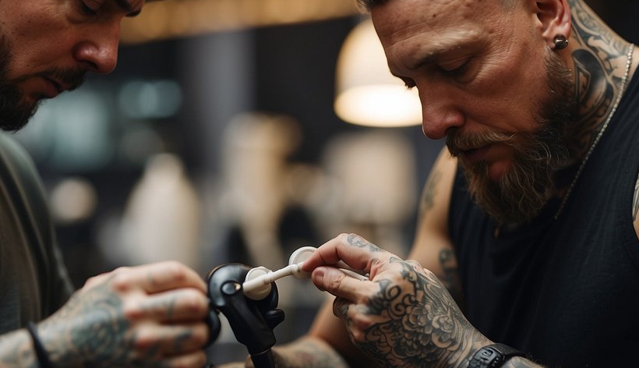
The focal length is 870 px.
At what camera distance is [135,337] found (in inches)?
47.5

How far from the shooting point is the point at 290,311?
17.0ft

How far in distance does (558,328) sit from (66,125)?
5789 millimetres

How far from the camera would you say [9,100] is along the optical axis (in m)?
1.56

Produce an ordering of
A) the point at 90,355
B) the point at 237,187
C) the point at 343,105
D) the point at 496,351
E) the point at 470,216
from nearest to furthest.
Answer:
the point at 90,355 < the point at 496,351 < the point at 470,216 < the point at 343,105 < the point at 237,187

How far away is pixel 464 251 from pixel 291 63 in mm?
5060

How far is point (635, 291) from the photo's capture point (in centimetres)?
151

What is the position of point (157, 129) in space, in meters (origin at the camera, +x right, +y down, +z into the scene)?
(-1.25, -0.42, 6.67)

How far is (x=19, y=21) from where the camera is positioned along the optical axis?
1.51 meters

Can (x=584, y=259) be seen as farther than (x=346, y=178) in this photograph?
No

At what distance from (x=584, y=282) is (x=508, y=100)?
37 cm

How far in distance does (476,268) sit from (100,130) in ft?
17.8

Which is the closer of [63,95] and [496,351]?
[496,351]

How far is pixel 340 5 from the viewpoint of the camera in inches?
266

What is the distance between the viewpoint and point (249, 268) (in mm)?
1528

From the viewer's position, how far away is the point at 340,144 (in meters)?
6.55

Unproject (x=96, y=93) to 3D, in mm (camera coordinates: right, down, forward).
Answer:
(-1783, -725, 6896)

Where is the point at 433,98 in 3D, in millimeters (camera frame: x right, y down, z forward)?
(219, -164, 1674)

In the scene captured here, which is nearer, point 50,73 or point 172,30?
point 50,73

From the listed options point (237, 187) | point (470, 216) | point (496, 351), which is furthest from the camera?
point (237, 187)

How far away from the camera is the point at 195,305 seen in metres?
1.25

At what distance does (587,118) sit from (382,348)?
24.5 inches

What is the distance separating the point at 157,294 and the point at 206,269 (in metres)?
4.61
